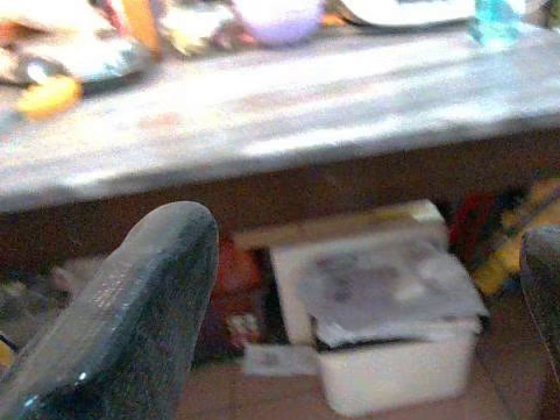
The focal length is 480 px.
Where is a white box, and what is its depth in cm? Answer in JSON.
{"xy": [370, 378], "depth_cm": 89.4}
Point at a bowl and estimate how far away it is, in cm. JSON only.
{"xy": [282, 13], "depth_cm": 69.7}
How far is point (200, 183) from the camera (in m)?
0.411
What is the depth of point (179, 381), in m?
0.082
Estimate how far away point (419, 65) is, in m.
0.576
